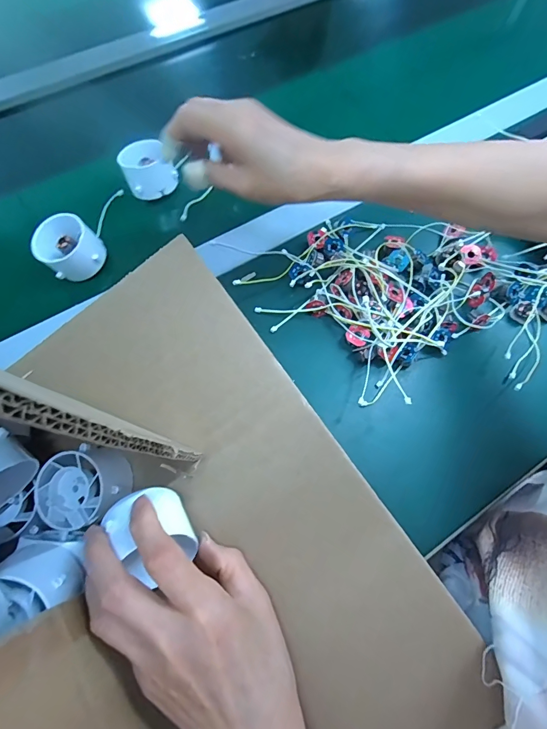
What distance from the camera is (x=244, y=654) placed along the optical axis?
0.613 ft

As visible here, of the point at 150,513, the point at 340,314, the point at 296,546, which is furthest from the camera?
the point at 340,314

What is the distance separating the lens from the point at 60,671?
16.0 centimetres

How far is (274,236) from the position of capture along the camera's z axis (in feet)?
1.23

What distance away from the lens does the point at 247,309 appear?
13.62 inches

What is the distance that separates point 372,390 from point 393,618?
0.17 metres

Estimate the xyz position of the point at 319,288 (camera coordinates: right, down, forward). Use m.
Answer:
(0.042, -0.069, 0.342)

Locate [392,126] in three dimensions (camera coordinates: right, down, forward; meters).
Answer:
(0.479, -0.955, 1.500)

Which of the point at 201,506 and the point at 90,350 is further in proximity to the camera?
the point at 90,350

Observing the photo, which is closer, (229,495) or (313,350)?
(229,495)

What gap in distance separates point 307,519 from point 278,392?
0.08 metres

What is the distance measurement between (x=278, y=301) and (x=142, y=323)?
0.12 meters

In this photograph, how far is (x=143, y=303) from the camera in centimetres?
29.2

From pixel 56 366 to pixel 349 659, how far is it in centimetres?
28.2

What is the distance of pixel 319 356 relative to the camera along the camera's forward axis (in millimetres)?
338

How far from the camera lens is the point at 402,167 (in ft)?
0.86

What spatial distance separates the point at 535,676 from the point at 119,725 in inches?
7.86

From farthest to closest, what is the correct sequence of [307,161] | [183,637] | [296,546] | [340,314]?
[340,314], [307,161], [296,546], [183,637]

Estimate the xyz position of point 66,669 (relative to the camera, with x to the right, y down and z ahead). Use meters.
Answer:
(-0.091, 0.134, 0.164)

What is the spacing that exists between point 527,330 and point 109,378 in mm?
374

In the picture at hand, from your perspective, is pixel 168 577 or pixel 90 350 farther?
pixel 90 350

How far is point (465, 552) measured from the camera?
12.16 inches

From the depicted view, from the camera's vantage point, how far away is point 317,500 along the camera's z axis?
236 mm
